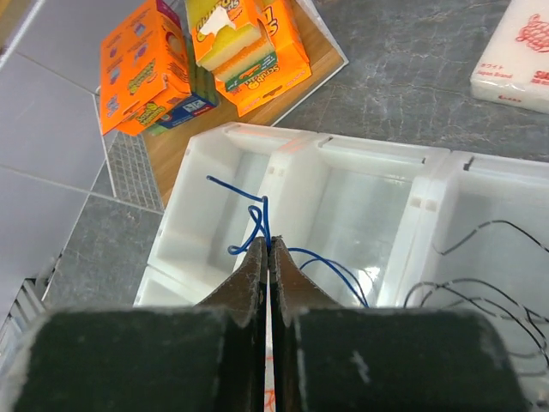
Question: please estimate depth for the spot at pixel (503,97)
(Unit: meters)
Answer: 0.266 meters or so.

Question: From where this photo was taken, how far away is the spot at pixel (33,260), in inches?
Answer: The spot at pixel (33,260) sits about 24.4 inches away.

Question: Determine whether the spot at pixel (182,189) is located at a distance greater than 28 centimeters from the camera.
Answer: Yes

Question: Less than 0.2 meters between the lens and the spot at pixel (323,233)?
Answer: No

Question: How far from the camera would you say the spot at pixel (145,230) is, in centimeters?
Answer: 47.8 centimeters, roughly.

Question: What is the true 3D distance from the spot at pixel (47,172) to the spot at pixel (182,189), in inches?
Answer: Somewhere around 14.7 inches.

